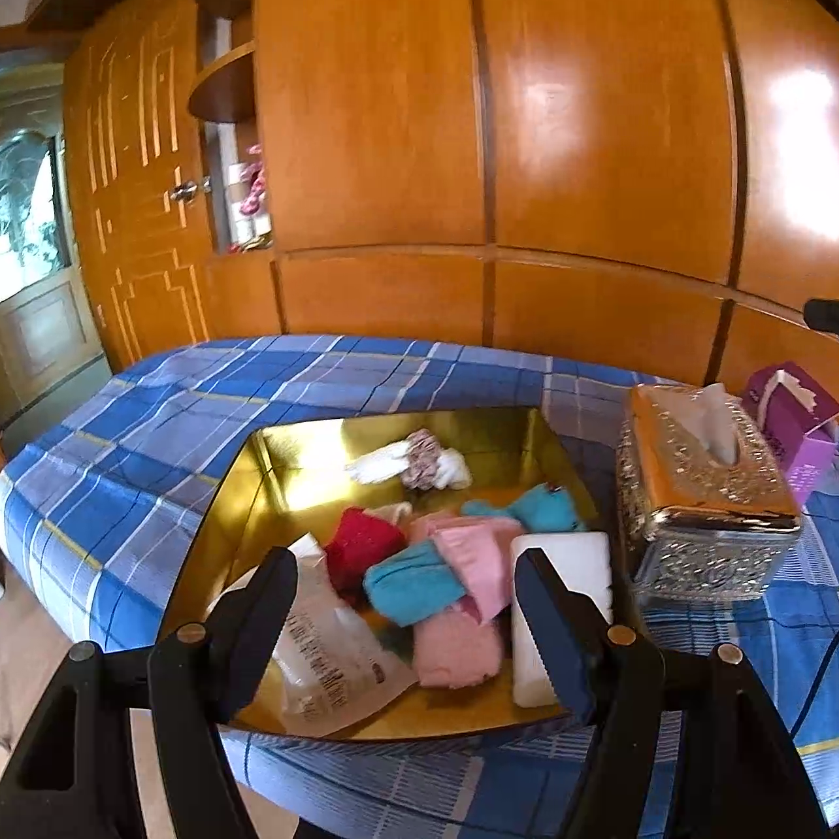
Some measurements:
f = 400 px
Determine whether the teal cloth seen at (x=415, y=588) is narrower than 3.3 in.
yes
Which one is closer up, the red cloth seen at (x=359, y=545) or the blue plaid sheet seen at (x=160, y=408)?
the red cloth
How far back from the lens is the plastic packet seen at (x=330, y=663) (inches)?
7.5 in
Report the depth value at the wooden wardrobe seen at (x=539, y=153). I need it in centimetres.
41.8 cm
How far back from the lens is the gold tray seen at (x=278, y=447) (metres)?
0.378 m
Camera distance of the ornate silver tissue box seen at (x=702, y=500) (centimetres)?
18.2 cm
